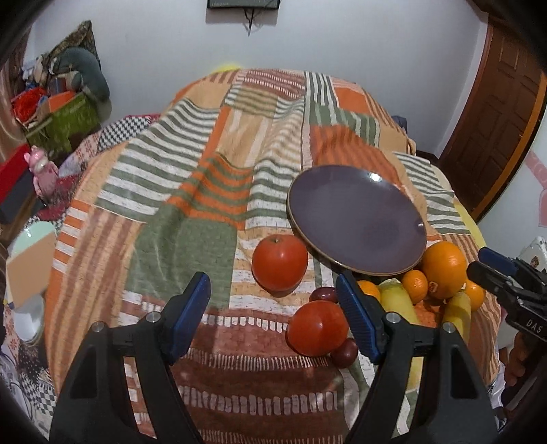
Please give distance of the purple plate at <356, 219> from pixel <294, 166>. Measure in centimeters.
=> 12.3 cm
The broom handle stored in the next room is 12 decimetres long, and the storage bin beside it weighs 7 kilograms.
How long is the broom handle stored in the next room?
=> The broom handle is 12 decimetres long.
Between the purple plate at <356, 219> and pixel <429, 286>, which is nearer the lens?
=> Pixel <429, 286>
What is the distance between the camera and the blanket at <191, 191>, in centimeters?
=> 22.9 cm
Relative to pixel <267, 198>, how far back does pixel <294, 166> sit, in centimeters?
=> 6.1 cm
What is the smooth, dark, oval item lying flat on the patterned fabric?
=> It is a dark purplish-grey plate or shallow dish.
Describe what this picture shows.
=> A black gripper reaches over a table covered in striped, patterned fabric, where a dark oval plate sits beside round orange and red fruit and some yellow-green produce, with more household clutter around the edges.
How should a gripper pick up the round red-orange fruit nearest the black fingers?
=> It should close gently around the sides of the fruit, using just enough force to keep it from rolling or bruising.
